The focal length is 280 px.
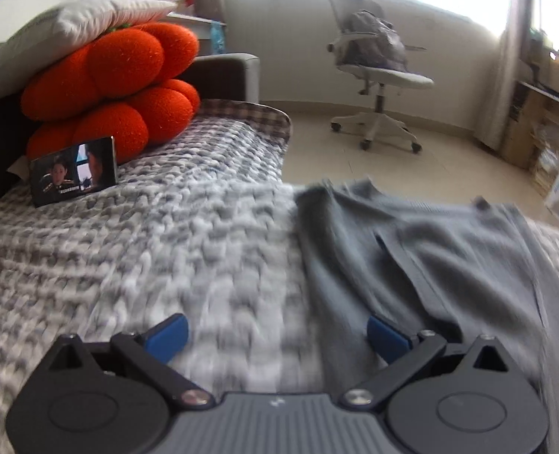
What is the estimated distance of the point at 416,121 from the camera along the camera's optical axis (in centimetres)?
193.5

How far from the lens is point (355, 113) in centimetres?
197.7

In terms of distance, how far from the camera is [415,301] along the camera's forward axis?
0.518ft

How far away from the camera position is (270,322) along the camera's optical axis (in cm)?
15.7

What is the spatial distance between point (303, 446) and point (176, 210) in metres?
0.241

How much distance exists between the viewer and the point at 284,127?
601mm

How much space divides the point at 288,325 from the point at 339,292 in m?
0.037

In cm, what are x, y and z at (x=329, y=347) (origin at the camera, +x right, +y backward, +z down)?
(2.7, -13.7, 6.4)

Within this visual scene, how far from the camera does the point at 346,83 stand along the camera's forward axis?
73.05 inches

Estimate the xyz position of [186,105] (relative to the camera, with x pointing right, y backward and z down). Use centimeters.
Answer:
(-16.1, -43.9, -21.7)

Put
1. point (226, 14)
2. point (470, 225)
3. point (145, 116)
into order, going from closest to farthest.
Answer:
point (470, 225) < point (145, 116) < point (226, 14)

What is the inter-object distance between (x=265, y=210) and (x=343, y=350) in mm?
144

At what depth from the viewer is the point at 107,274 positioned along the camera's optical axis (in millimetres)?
193

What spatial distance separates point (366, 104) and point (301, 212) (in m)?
2.055

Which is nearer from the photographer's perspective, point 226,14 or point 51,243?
point 51,243

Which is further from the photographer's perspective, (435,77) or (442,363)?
(435,77)

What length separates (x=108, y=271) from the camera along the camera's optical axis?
202 millimetres

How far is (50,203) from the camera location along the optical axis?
1.013 feet

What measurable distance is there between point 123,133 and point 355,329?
1.294 ft

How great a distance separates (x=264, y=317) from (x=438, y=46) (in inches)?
93.38

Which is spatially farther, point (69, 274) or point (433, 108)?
point (433, 108)

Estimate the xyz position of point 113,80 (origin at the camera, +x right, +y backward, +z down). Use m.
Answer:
(-0.245, -0.321, -0.225)

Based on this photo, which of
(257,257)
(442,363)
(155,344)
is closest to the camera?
(442,363)
